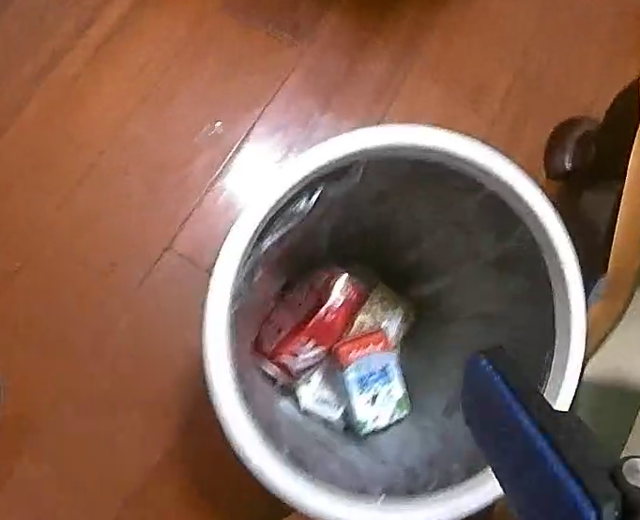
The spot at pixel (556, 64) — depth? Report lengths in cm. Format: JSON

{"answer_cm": 71.9}

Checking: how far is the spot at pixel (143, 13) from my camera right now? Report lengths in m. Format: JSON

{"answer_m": 0.640}

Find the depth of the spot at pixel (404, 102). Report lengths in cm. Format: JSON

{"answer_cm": 67.0}

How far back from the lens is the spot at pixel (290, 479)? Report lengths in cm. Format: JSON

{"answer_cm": 31.6}

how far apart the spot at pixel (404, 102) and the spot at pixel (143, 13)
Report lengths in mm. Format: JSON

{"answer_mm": 341}

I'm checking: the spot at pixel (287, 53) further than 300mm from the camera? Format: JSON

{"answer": true}

